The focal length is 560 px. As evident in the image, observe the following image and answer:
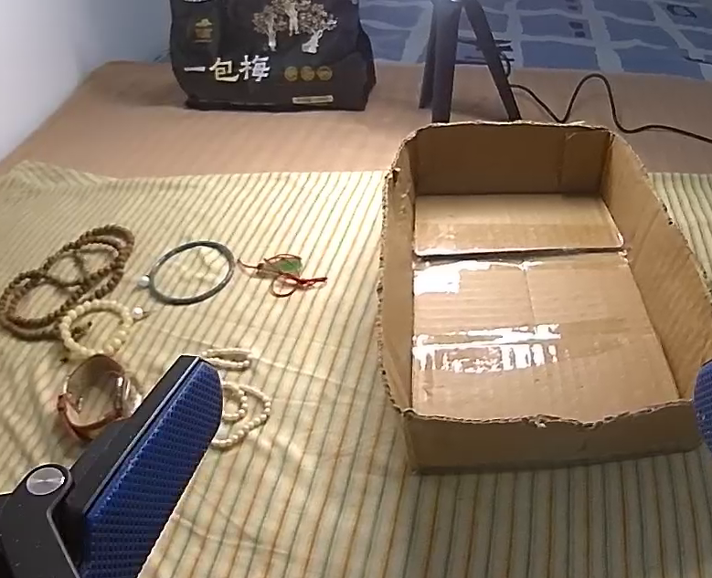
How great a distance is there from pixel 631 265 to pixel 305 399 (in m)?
0.24

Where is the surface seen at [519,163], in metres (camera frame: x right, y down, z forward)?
(0.128, -0.098, 0.421)

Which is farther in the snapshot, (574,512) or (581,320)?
(581,320)

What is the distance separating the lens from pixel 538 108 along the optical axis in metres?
0.56

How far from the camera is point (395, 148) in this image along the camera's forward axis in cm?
52.8

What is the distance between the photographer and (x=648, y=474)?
0.835 feet

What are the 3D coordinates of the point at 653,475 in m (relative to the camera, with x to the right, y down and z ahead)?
(0.149, 0.104, 0.254)

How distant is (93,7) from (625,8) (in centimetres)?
93.7

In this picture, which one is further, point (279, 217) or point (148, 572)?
point (279, 217)

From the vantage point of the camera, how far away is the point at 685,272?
0.942ft

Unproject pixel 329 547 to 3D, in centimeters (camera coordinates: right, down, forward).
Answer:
(-1.7, 12.8, 25.8)

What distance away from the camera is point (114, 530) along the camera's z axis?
75mm

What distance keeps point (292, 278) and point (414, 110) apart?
0.28 m

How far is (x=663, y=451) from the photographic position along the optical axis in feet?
0.84

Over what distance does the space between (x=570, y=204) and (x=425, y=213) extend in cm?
11.6

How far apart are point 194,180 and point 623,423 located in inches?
16.70

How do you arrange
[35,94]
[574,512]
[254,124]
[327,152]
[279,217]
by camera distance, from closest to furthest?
[574,512]
[279,217]
[327,152]
[254,124]
[35,94]

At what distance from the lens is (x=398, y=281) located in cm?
33.2

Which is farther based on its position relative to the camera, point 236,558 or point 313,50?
point 313,50

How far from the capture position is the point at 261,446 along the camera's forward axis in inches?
12.00

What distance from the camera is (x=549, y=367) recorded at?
312 millimetres

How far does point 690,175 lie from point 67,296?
1.793 ft

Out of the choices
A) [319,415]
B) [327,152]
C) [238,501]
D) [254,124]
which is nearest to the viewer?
[238,501]
